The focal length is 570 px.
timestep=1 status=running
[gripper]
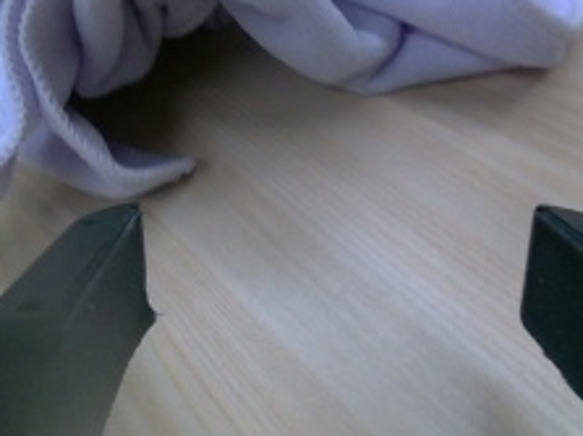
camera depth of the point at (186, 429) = 14.6 centimetres.
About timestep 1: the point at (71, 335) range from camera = 6.6 centimetres.
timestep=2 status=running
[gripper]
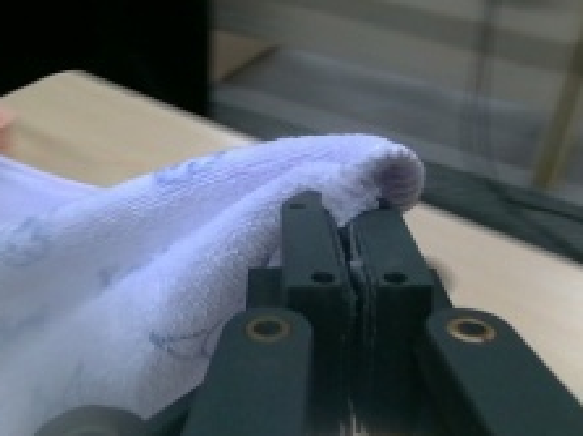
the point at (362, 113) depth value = 186.8 centimetres.
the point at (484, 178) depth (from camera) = 160.0 centimetres.
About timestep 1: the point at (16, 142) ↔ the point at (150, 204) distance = 4.6 centimetres.
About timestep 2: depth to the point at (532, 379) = 6.3 centimetres.
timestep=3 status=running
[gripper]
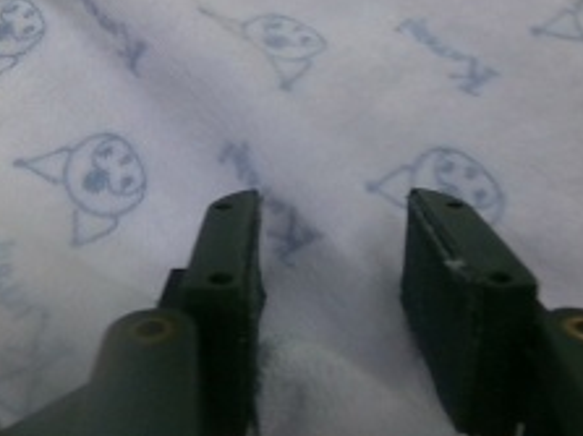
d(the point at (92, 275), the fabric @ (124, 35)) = 7.2 centimetres.
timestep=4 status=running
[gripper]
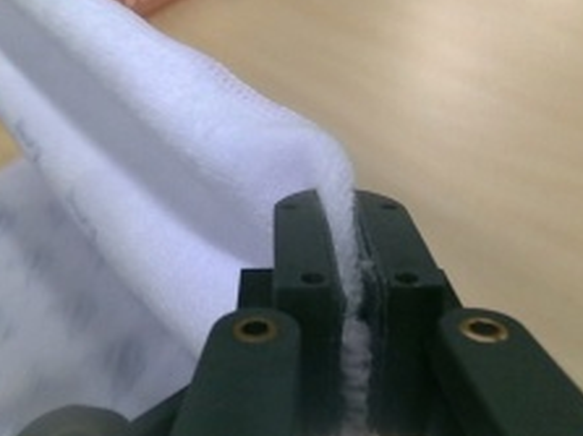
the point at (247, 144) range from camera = 11.7 centimetres.
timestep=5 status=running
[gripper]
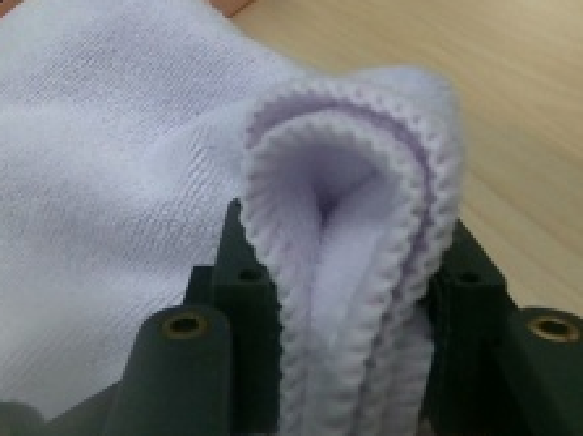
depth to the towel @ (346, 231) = 8.6 centimetres.
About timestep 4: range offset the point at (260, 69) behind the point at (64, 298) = 11.9 centimetres.
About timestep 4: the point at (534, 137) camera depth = 33.6 centimetres.
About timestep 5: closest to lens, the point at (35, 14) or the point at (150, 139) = The point at (150, 139).
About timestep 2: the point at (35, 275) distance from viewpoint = 16.2 centimetres.
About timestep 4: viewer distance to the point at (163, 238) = 16.2 centimetres.
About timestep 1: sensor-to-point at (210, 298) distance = 16.5 centimetres.
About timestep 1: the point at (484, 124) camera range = 17.8 centimetres.
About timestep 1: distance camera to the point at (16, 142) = 17.8 centimetres.
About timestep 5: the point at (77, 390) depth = 11.5 centimetres.
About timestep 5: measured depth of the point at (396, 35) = 33.6 centimetres.
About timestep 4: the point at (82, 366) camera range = 28.5 centimetres.
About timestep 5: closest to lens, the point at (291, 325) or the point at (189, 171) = The point at (291, 325).
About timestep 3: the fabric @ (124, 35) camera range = 16.0 centimetres.
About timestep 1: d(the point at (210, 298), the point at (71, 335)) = 9.9 centimetres.
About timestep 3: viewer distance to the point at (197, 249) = 8.7 centimetres.
